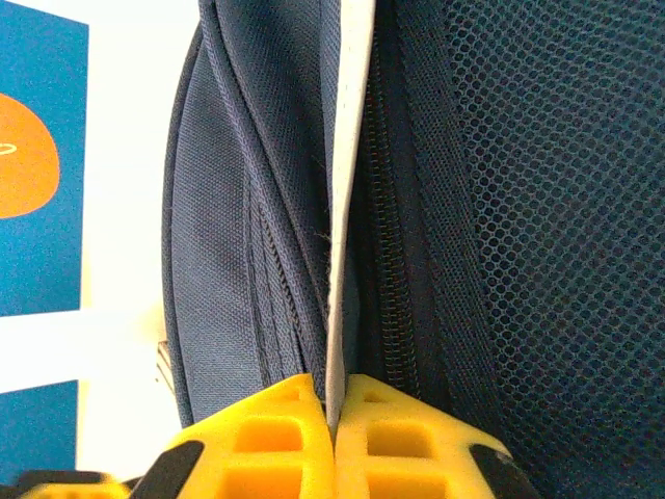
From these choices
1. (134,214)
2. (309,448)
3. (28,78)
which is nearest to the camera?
(309,448)

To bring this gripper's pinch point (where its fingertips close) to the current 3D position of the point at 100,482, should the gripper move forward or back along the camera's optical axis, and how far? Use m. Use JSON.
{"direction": "forward", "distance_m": 0.106}

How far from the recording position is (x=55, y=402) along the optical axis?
65.3cm

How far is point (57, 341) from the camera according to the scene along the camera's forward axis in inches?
24.61

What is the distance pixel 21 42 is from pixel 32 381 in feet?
1.575

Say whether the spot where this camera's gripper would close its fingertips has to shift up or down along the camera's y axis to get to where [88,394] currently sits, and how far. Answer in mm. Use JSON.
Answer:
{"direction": "down", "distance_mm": 211}

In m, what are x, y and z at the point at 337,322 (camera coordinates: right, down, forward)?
(0.001, 0.013, 0.072)

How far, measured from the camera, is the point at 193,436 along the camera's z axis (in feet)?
0.214

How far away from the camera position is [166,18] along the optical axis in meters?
0.579

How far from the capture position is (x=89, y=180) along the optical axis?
583 mm

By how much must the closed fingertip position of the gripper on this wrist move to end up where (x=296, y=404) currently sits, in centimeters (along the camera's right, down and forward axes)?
(-0.7, -0.5, -2.0)

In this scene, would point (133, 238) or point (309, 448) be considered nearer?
point (309, 448)

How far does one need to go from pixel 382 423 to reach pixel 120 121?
0.638m

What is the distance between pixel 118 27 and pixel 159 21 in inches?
2.21

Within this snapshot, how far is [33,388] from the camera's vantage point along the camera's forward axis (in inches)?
24.66

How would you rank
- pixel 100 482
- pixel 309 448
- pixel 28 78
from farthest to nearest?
pixel 28 78 → pixel 100 482 → pixel 309 448

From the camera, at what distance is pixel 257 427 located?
0.230 feet

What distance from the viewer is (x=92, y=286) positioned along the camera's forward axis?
2.066 feet

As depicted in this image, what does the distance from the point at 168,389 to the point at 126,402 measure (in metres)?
0.100

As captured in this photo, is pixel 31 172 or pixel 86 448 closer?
pixel 31 172

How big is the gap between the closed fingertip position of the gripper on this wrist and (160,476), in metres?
0.046

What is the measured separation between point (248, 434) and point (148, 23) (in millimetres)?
656

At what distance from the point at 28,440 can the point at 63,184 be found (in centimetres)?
42.0

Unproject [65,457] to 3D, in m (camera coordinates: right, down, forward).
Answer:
(-0.455, 0.358, 0.695)

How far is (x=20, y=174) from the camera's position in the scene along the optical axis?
1.751 feet

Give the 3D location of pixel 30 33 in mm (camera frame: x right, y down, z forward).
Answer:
(-370, -266, 500)
